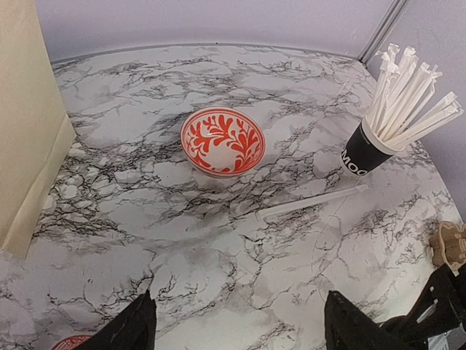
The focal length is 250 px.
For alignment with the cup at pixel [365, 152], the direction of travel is right.
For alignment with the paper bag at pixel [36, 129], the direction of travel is left.
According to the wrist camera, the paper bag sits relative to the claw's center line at 5 centimeters up.
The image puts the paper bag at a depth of 22 centimeters.
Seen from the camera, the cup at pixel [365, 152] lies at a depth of 36 centimeters.
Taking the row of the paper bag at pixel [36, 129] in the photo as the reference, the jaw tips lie below it.
